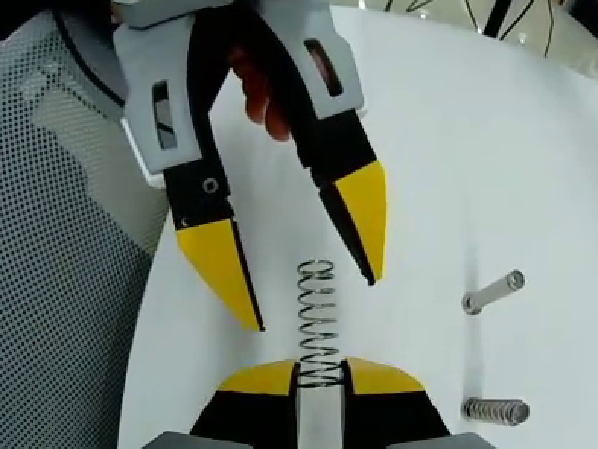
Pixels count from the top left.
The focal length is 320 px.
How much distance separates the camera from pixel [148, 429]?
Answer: 6.3 in
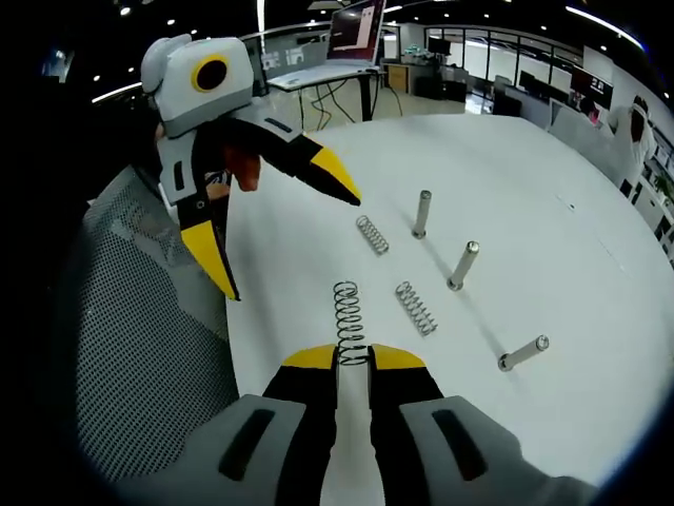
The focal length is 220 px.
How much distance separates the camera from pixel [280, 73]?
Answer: 139.3 in
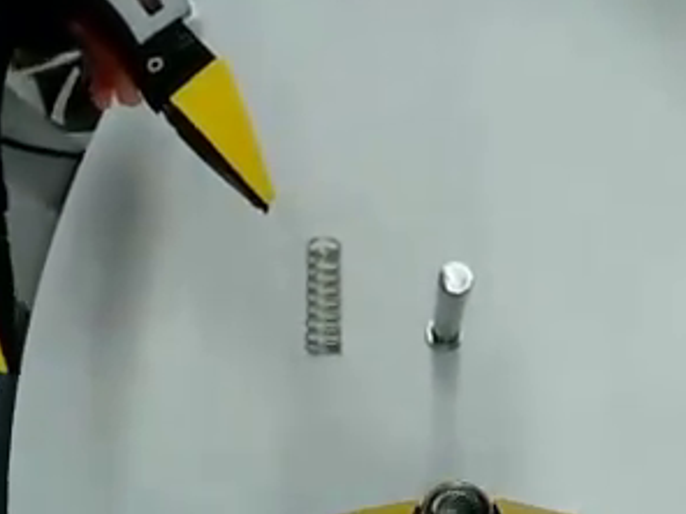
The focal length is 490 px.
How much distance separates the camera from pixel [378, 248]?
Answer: 9.1 in
